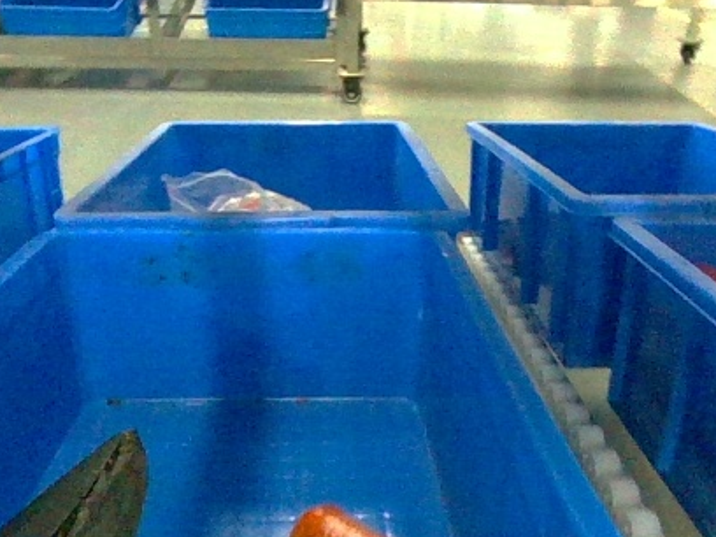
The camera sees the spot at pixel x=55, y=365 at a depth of 52 cm.
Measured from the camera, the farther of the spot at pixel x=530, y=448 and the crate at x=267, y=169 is the crate at x=267, y=169.
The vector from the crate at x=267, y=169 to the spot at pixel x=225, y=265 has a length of 43 cm.
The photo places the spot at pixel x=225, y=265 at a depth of 57 cm.
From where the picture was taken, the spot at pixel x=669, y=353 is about 50 cm away.
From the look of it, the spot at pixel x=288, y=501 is 50 cm from the camera.
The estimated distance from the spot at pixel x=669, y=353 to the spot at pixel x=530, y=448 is 25 cm.
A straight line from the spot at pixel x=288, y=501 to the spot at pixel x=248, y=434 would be 8 cm long.
